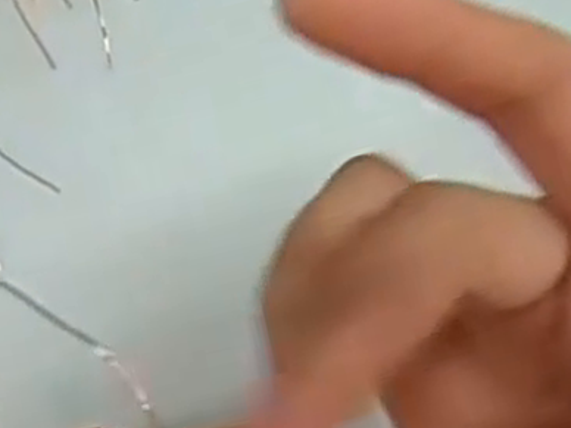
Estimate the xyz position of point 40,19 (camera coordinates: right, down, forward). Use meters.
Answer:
(-0.073, -0.058, 0.326)

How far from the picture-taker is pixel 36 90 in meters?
0.32

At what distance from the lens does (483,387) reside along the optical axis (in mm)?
198

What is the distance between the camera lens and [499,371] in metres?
0.19

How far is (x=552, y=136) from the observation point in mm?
174

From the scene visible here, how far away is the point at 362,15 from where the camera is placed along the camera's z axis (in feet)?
0.54

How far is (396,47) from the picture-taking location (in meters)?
0.17

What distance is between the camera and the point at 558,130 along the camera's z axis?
0.569 feet

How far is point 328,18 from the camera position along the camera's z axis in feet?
0.54

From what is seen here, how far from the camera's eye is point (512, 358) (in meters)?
0.19

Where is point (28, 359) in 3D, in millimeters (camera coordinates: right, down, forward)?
(-71, 40, 303)

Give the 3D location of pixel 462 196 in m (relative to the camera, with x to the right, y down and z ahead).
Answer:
(0.027, -0.003, 0.176)
